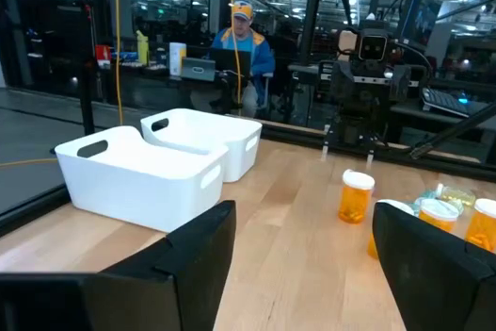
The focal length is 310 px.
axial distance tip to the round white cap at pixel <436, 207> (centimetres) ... 24.7
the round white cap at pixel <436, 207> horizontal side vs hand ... right
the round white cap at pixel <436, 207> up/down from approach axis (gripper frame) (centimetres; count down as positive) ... 12.8
